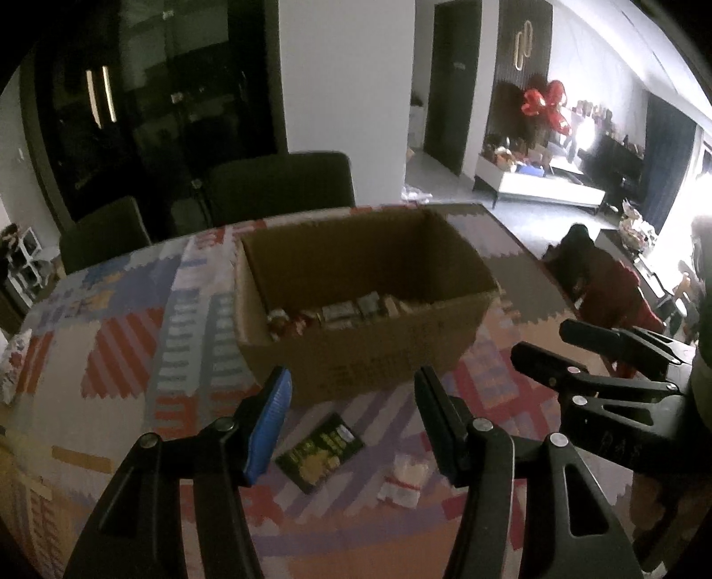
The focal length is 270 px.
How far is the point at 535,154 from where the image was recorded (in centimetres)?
184.1

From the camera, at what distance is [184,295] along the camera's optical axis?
0.422 metres

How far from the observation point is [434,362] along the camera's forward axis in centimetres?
29.5

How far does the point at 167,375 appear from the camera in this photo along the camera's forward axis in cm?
31.9

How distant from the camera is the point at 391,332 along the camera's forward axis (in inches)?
8.52

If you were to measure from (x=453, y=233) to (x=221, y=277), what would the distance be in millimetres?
386

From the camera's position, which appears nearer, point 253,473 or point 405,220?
point 253,473

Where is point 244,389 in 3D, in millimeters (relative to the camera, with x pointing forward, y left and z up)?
(315, 138, -109)

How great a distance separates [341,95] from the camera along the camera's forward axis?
3.184ft

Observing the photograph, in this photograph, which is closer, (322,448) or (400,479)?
(400,479)

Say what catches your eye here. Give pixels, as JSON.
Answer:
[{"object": "patterned tablecloth", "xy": [111, 356]}]

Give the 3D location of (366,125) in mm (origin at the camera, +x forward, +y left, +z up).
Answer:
(1115, -63, 849)

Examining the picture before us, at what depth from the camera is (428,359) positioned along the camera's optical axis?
0.283 m

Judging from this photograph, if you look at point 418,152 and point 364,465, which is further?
point 418,152

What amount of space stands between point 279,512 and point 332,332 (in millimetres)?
211

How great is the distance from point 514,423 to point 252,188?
2.291 ft

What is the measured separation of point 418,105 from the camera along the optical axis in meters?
2.717

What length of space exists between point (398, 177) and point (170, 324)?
52.86 inches
